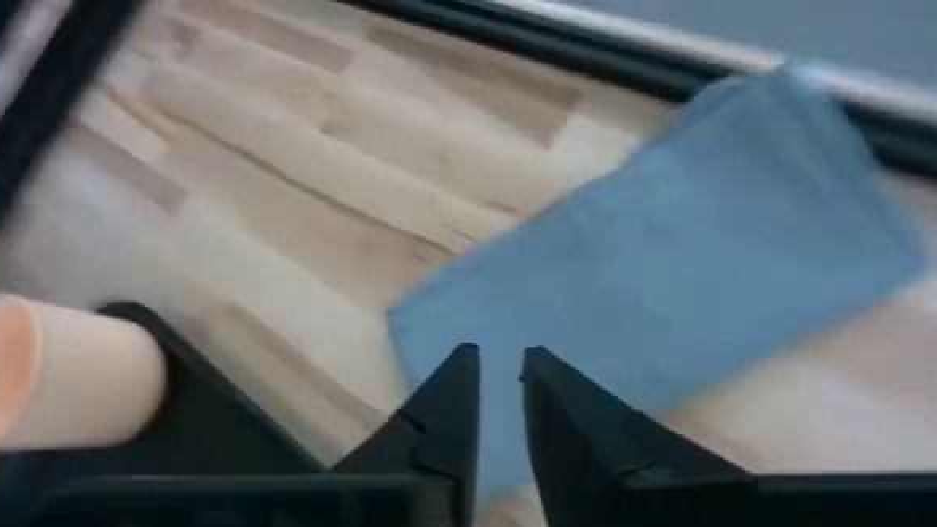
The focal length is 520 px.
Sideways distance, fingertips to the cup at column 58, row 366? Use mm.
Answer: left by 230 millimetres
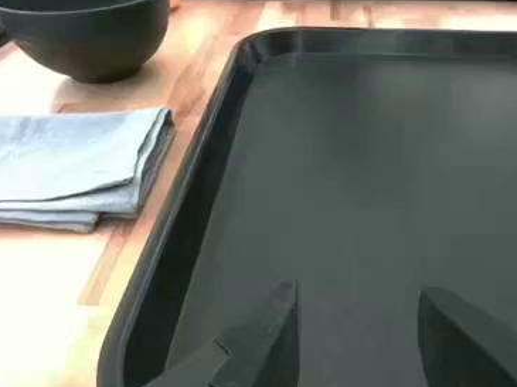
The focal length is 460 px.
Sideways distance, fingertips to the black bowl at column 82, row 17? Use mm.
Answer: left by 233 millimetres
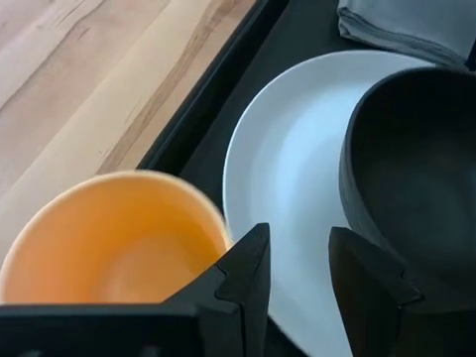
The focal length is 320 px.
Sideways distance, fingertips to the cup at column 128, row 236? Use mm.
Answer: left by 96 millimetres
